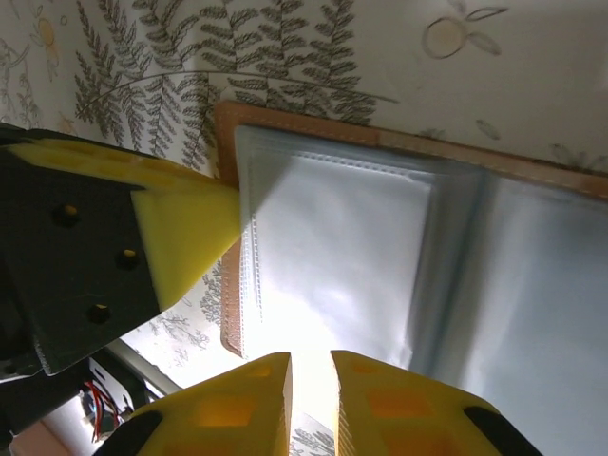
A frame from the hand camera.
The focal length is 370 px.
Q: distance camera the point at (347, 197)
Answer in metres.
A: Approx. 0.10 m
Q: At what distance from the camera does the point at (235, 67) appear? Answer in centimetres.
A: Approx. 11 cm
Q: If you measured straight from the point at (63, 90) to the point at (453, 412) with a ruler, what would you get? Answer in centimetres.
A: Approx. 21 cm
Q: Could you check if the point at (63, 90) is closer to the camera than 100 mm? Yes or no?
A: No
